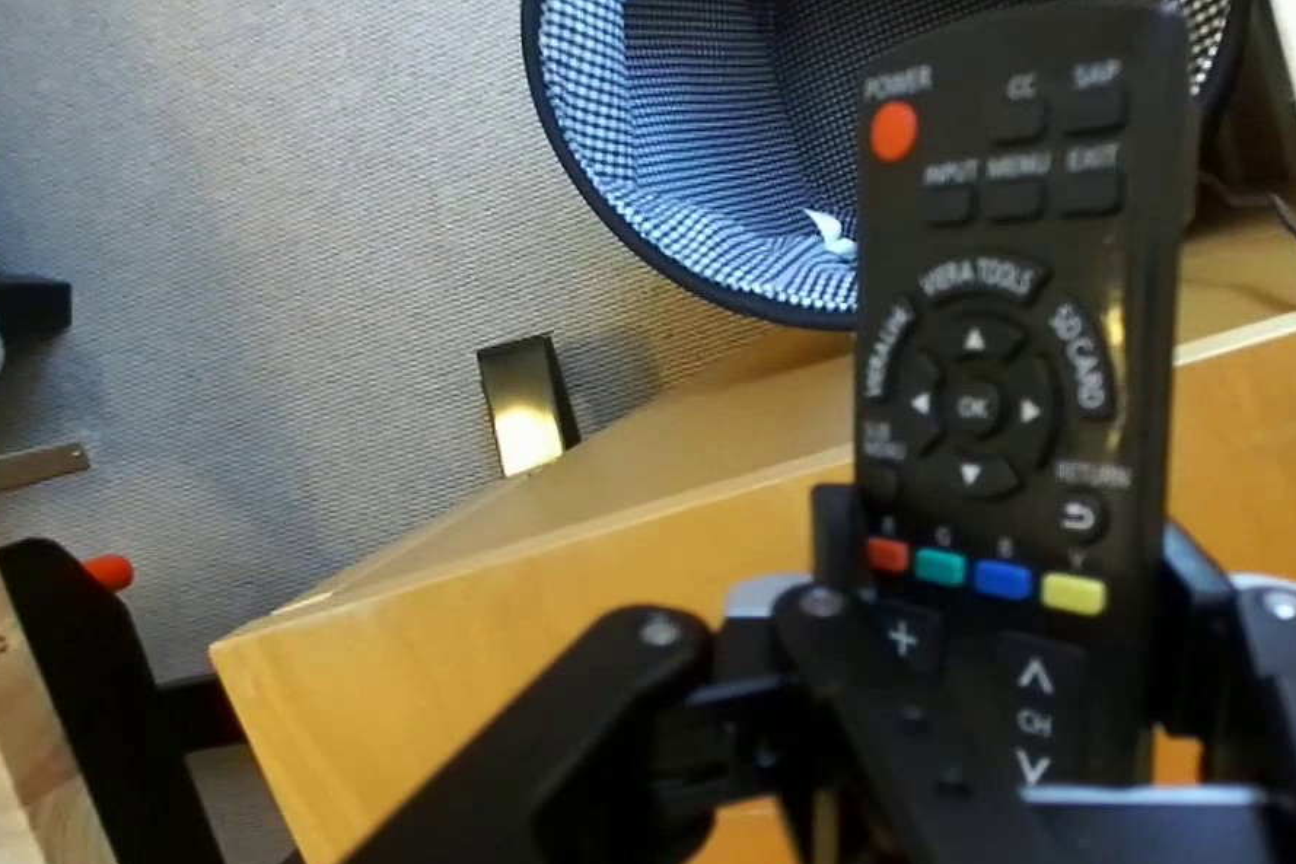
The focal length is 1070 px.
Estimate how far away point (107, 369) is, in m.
1.201
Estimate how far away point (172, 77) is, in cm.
111.8
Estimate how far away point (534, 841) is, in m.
0.088
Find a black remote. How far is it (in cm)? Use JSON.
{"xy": [1025, 108], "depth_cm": 13.4}
